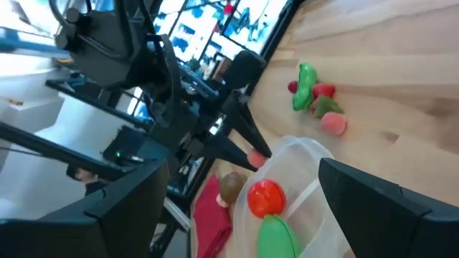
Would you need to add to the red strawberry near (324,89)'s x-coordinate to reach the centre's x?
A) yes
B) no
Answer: B)
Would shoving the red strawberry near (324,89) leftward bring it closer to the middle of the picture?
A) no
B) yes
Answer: B)
